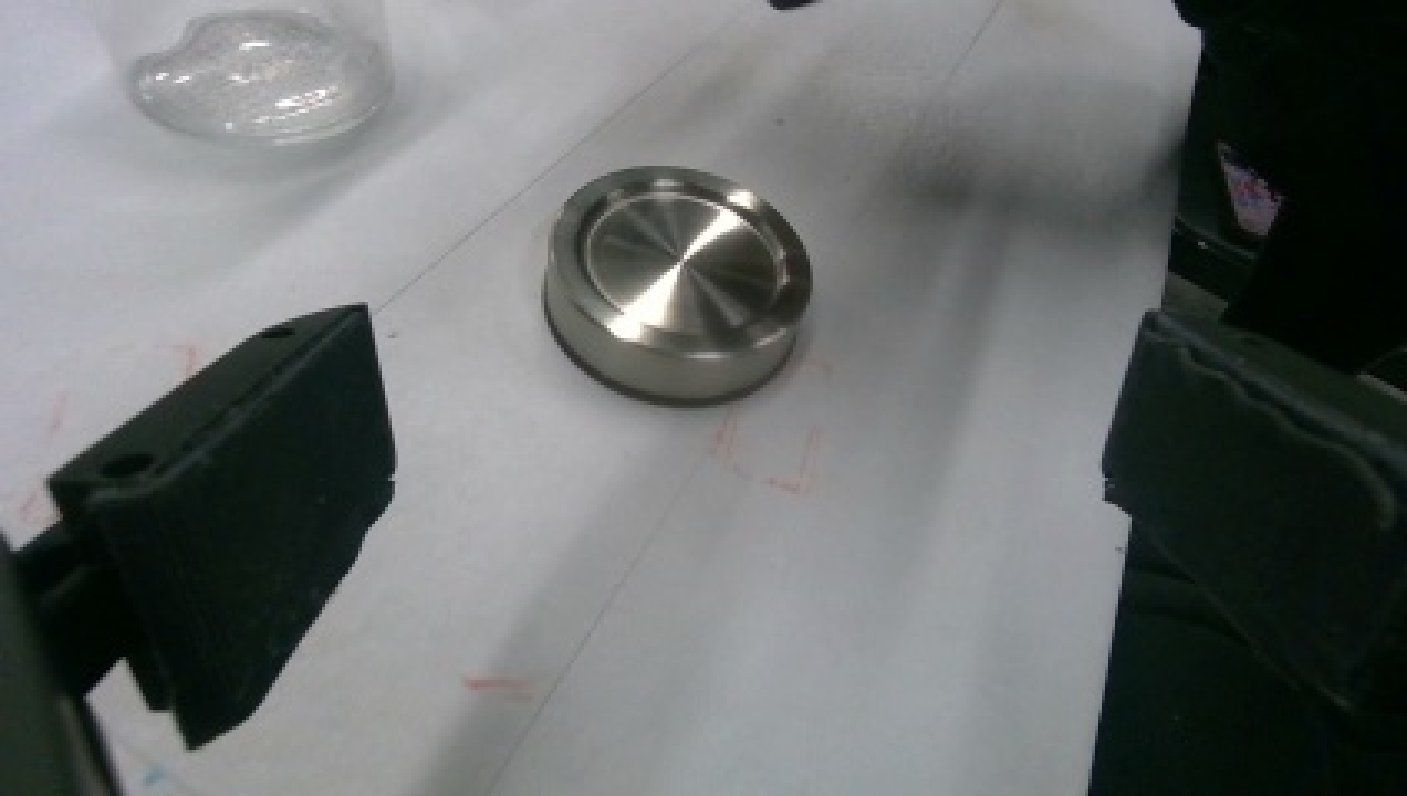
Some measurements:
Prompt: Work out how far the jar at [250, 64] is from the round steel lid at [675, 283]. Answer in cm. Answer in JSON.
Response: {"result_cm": 16.0}

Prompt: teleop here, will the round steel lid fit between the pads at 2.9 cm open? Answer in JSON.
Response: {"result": false}

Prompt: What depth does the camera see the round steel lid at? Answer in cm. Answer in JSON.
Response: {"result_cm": 18.8}

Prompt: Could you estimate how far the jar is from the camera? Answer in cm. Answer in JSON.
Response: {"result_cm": 22.6}

